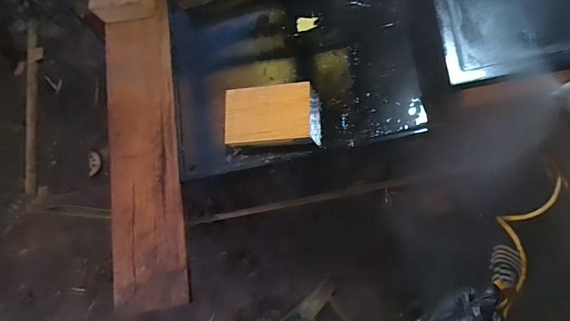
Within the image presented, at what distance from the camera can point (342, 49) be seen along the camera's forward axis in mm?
730

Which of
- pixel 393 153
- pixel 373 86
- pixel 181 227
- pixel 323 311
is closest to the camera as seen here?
pixel 373 86

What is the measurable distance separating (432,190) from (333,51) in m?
0.88

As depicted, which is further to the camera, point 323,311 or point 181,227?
point 323,311

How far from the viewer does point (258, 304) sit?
4.950 feet

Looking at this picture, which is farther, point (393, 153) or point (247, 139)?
point (393, 153)

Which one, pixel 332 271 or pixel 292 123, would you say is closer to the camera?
pixel 292 123

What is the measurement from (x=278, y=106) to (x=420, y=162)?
0.90 m

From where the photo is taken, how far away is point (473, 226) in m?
1.32

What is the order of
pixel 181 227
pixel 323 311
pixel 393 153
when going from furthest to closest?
1. pixel 393 153
2. pixel 323 311
3. pixel 181 227

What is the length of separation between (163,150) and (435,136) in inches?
40.13

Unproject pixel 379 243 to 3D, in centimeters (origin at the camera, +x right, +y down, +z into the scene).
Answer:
(37.5, 33.0, 144.6)

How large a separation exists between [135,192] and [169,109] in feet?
0.61

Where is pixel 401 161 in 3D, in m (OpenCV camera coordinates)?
(0.460, 0.004, 1.441)

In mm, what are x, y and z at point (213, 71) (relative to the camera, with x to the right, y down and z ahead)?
(-142, -180, 806)

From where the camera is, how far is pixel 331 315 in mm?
1298

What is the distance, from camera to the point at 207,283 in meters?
1.50

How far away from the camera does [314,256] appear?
5.073 ft

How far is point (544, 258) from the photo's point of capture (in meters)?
1.26

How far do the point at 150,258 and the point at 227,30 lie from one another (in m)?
0.49

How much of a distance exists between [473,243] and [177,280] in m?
1.07

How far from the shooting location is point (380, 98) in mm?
673

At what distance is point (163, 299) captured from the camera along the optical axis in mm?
726
